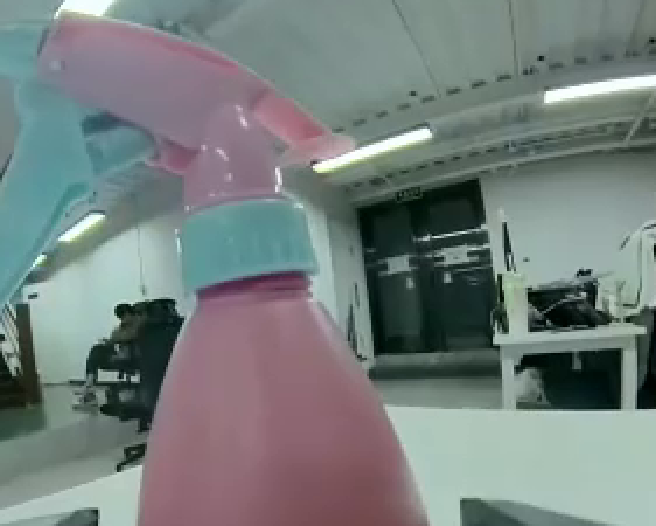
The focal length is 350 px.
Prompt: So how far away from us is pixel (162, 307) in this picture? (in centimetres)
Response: It's roughly 227.0 centimetres from the lens.

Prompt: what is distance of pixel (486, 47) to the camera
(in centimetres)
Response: It's about 263.7 centimetres away.

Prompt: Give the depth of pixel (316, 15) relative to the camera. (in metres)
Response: 2.213 metres from the camera.

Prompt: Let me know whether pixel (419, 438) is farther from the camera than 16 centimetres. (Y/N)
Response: Y

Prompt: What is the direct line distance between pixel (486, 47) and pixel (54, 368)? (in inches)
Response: Around 228.9 inches, point to point.

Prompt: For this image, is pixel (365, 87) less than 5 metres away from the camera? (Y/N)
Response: Y

